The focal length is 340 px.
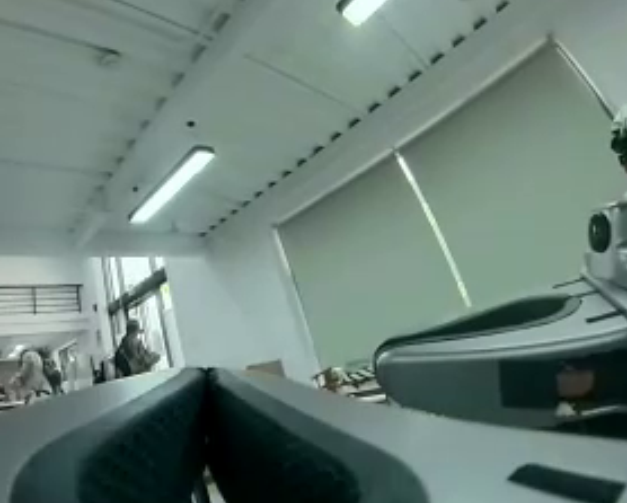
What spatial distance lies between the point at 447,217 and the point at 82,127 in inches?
145.38

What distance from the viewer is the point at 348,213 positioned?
13.957 feet

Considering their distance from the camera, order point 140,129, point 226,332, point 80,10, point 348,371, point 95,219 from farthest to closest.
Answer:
point 226,332, point 348,371, point 95,219, point 140,129, point 80,10

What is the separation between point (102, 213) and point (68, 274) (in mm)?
2574

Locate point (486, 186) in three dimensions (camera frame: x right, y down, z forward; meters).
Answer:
(1.822, -0.632, 3.568)

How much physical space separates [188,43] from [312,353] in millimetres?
3880

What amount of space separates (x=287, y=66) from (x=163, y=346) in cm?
508.5

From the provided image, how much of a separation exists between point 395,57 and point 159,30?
2.23 metres

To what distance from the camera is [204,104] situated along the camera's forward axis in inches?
99.67

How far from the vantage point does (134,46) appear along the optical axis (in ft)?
5.63

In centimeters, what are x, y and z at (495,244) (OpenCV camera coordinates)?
(190.7, -3.7, 362.3)

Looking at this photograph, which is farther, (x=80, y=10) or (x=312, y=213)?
(x=312, y=213)

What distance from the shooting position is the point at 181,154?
10.044 ft

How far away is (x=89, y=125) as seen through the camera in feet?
7.05

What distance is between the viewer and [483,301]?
3725mm

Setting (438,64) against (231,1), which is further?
(438,64)

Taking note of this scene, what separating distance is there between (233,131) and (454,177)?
7.810 feet

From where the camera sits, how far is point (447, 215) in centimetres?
378.0

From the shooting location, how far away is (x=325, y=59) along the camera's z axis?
2.65 metres

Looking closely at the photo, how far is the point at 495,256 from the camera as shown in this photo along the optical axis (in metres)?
3.63

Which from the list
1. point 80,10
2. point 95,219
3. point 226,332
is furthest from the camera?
point 226,332

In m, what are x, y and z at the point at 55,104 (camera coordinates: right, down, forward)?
(-1.796, -1.044, 1.804)

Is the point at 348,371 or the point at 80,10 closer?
the point at 80,10
